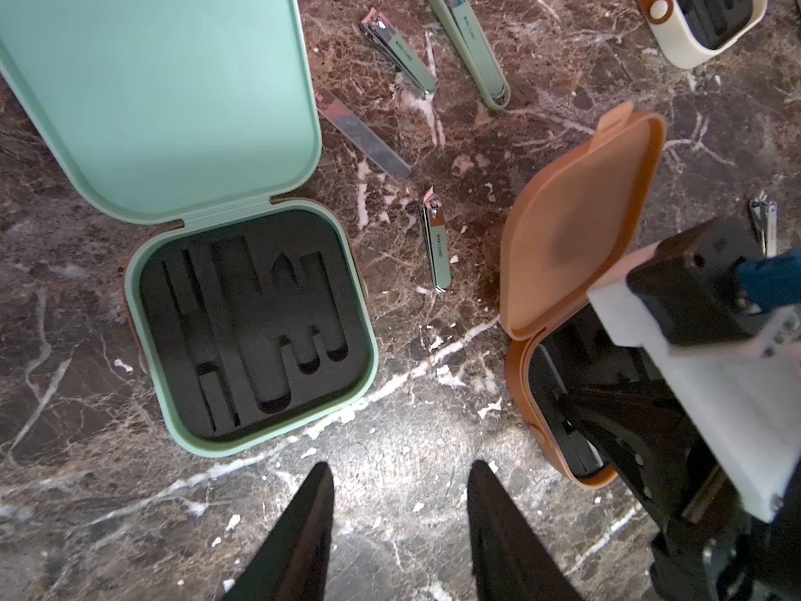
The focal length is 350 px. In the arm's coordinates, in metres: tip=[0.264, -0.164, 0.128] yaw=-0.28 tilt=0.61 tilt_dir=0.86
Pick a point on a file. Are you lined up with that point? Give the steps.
File: pixel (364, 135)
Spot straight below the gripper: (347, 397)
Gap right in the image ≈ 0.011 m
Gap up in the image ≈ 0.143 m
Image right, in the arm's axes = (cos(yaw), sin(yaw)) = (cos(-0.28), sin(-0.28)) = (0.961, -0.276)
Image up, in the arm's axes = (-sin(yaw), cos(yaw)) = (0.276, 0.961)
Move = gap right × image right + gap up × image up = 0.011 × (0.961, -0.276) + 0.143 × (0.276, 0.961) = (0.050, 0.134) m
Target = tip + move = (0.264, -0.164) + (0.050, 0.134) = (0.314, -0.030) m
Length of the move = √(0.050² + 0.134²) = 0.143 m
Lined up (within 0.02 m)? 0.143 ≥ 0.02, so no
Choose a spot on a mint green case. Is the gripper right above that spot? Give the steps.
Mint green case: pixel (151, 87)
Spot straight below the gripper: (347, 397)
Gap right in the image ≈ -0.086 m
Gap up in the image ≈ 0.128 m
Image right, in the arm's axes = (cos(yaw), sin(yaw)) = (cos(-0.28), sin(-0.28)) = (0.961, -0.276)
Image up, in the arm's axes = (-sin(yaw), cos(yaw)) = (0.276, 0.961)
Move = gap right × image right + gap up × image up = -0.086 × (0.961, -0.276) + 0.128 × (0.276, 0.961) = (-0.047, 0.147) m
Target = tip + move = (0.264, -0.164) + (-0.047, 0.147) = (0.217, -0.017) m
Length of the move = √((-0.047)² + 0.147²) = 0.154 m
Lined up (within 0.02 m)? 0.154 ≥ 0.02, so no
